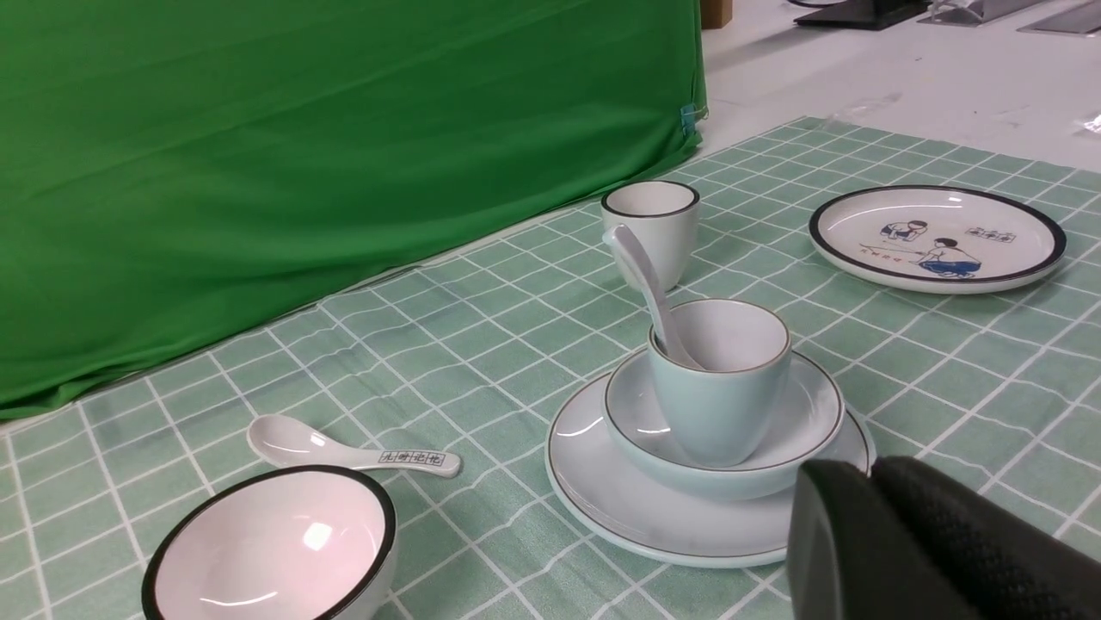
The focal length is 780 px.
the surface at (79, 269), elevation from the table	8.7 cm
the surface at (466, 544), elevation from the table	0.0 cm
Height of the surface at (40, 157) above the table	16.9 cm
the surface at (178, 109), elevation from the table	17.8 cm
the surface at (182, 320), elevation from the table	2.3 cm
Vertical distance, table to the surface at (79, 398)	0.0 cm
